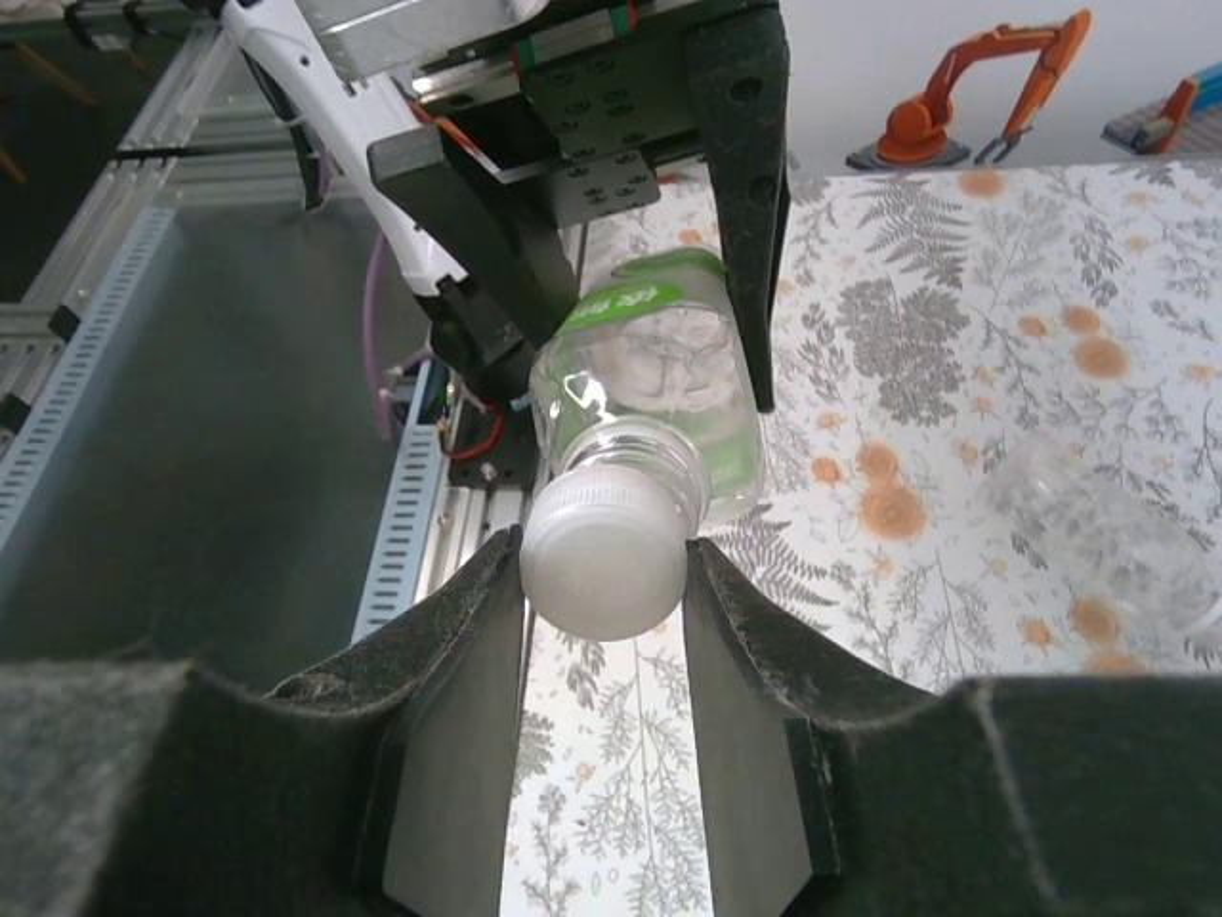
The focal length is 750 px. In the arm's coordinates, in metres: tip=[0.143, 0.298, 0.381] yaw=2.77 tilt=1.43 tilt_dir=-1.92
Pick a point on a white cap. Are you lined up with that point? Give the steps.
White cap: at (604, 545)
Going straight down, the gripper lands at: (606, 552)
Error right in the picture ≈ 0.001 m
Error up in the picture ≈ -0.005 m
Picture right, in the arm's axes = (cos(yaw), sin(yaw)) = (cos(2.77), sin(2.77)) = (-0.932, 0.363)
Picture up, in the arm's axes = (-sin(yaw), cos(yaw)) = (-0.363, -0.932)
Move = error right × picture right + error up × picture up = 0.001 × (-0.932, 0.363) + (-0.005) × (-0.363, -0.932) = (0.001, 0.005) m
Target = tip + move = (0.143, 0.298) + (0.001, 0.005) = (0.144, 0.303) m
Length of the move = √(0.001² + 0.005²) = 0.005 m
Lined up (within 0.02 m)? 0.005 < 0.02, so yes
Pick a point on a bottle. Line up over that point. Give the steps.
Bottle: at (646, 421)
Going straight down, the gripper lands at: (606, 552)
Error right in the picture ≈ 0.008 m
Error up in the picture ≈ 0.035 m
Picture right, in the arm's axes = (cos(yaw), sin(yaw)) = (cos(2.77), sin(2.77)) = (-0.932, 0.363)
Picture up, in the arm's axes = (-sin(yaw), cos(yaw)) = (-0.363, -0.932)
Move = error right × picture right + error up × picture up = 0.008 × (-0.932, 0.363) + 0.035 × (-0.363, -0.932) = (-0.020, -0.030) m
Target = tip + move = (0.143, 0.298) + (-0.020, -0.030) = (0.123, 0.268) m
Length of the move = √((-0.020)² + (-0.030)²) = 0.036 m
Lined up to begin with (within 0.02 m)? 0.036 ≥ 0.02, so no
